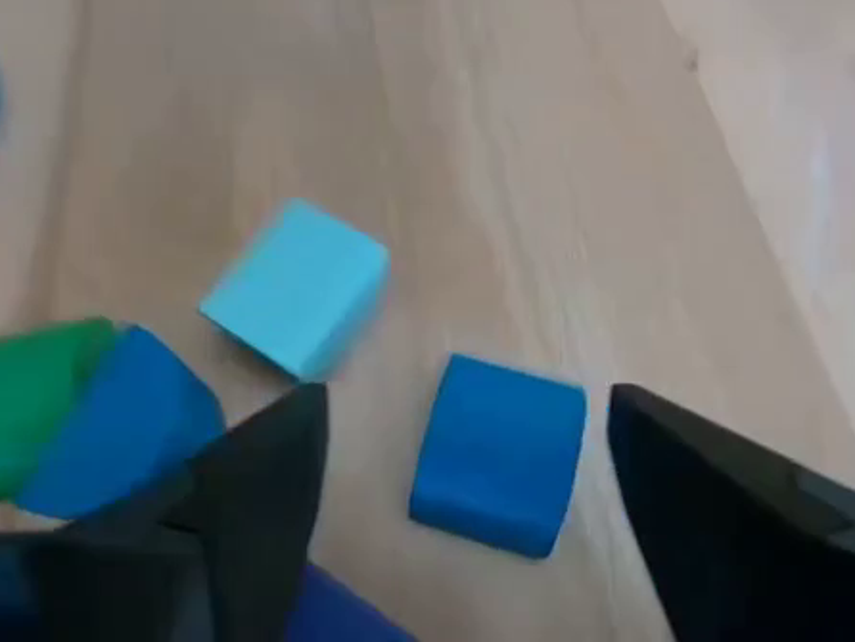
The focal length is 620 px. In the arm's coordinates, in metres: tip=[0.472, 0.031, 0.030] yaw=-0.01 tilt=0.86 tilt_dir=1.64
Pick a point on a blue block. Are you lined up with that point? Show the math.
Blue block: at (501, 453)
Going straight down, the gripper lands at: (469, 440)
Gap right in the image ≈ 0.006 m
Gap up in the image ≈ -0.003 m
Image right, in the arm's axes = (cos(yaw), sin(yaw)) = (cos(-0.01), sin(-0.01)) = (1.000, -0.010)
Image up, in the arm's axes = (-sin(yaw), cos(yaw)) = (0.010, 1.000)
Move = gap right × image right + gap up × image up = 0.006 × (1.000, -0.010) + (-0.003) × (0.010, 1.000) = (0.006, -0.003) m
Target = tip + move = (0.472, 0.031) + (0.006, -0.003) = (0.478, 0.028) m
Length of the move = √(0.006² + (-0.003)²) = 0.007 m
Lined up (within 0.02 m)? 0.007 < 0.02, so yes
